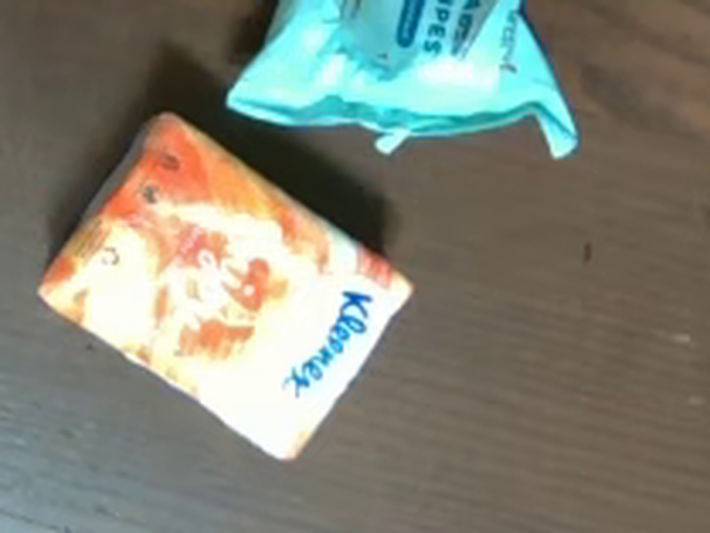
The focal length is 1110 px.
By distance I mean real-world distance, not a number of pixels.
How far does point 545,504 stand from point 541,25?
5.14 inches

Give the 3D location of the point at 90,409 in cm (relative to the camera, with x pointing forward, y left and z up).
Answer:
(28.0, 6.9, -3.7)

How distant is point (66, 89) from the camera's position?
27.0 cm

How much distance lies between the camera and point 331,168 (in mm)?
292

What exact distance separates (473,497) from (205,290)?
106 mm

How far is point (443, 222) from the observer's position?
0.992 ft

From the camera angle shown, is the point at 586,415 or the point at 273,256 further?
the point at 586,415

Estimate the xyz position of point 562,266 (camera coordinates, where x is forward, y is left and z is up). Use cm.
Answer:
(31.4, -5.4, 0.0)

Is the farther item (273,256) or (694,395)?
(694,395)

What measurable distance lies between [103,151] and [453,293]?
0.331 feet

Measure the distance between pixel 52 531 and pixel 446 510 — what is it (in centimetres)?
10.7

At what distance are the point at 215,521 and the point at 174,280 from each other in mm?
76

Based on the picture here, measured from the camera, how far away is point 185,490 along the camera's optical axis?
289 millimetres

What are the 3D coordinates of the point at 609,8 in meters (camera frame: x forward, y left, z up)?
(0.310, -0.066, 0.069)

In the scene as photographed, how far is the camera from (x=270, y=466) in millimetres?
295

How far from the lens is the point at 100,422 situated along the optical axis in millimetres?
281

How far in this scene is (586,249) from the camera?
1.034 feet

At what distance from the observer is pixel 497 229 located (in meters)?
0.307

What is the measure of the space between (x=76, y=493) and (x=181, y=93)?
107 millimetres

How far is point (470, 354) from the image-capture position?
1.012 feet

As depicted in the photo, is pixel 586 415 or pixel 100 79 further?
pixel 586 415
